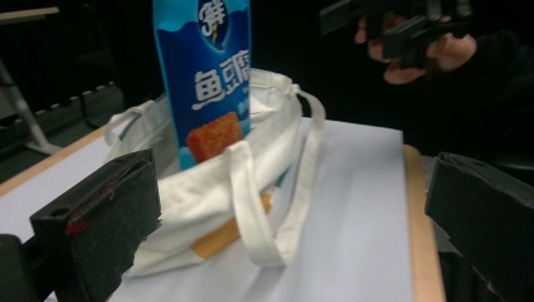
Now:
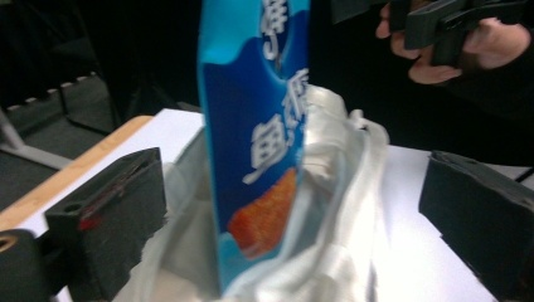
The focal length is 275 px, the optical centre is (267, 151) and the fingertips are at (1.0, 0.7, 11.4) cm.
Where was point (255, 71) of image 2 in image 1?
[194, 39]
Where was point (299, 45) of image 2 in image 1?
[238, 34]
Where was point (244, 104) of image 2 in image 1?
[188, 56]
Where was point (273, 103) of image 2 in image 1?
[211, 62]
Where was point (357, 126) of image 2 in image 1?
[291, 94]
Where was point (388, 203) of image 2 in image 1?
[322, 159]
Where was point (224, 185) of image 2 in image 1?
[178, 107]
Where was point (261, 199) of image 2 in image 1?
[208, 126]
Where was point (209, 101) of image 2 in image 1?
[163, 51]
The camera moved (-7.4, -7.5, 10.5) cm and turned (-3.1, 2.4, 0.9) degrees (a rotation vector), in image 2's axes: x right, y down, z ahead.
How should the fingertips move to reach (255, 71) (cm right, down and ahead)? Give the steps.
Same point in image 1: (194, 39)
Lens distortion: small
Corrected for the turn = (194, 39) rotated by (3.1, -2.4, -0.9) degrees = (178, 21)
Disparity in x = 178 - 255 = -77 px
Pixels from centre = 178 - 267 = -89 px
Depth = (focal length * move right - pixels from centre * move ahead) / disparity = (275 * (-7.4) - (-89) * 10.5) / (-77) = (-2035 - (-934.5)) / (-77) = -1100.5 / (-77) = 14.3 cm
Right of the camera = (x - centre x) * depth / focal length = (255 - 267) * 14.3 / 275 = -0.6 cm
Down from the camera = (y - centre y) * depth / focal length = (71 - 151) * 14.3 / 275 = -4.2 cm
From the fingertips = (right, down, depth) - fingertips = (-0.6, -4.2, 14.3) - (1.0, 0.7, 11.4) = (-1.6, -4.9, 2.9) cm
Between the fingers? no
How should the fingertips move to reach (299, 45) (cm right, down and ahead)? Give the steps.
Same point in image 1: (238, 34)
Lens distortion: small
Corrected for the turn = (238, 34) rotated by (3.1, -2.4, -0.9) degrees = (223, 16)
Disparity in x = 223 - 299 = -76 px
Pixels from centre = 223 - 267 = -44 px
Depth = (focal length * move right - pixels from centre * move ahead) / disparity = (275 * (-7.4) - (-44) * 10.5) / (-76) = (-2035 - (-462)) / (-76) = -1573 / (-76) = 20.7 cm
Right of the camera = (x - centre x) * depth / focal length = (299 - 267) * 20.7 / 275 = 2.4 cm
Down from the camera = (y - centre y) * depth / focal length = (45 - 151) * 20.7 / 275 = -8.0 cm
From the fingertips = (right, down, depth) - fingertips = (2.4, -8.0, 20.7) - (1.0, 0.7, 11.4) = (1.4, -8.7, 9.3) cm
Between the fingers? no
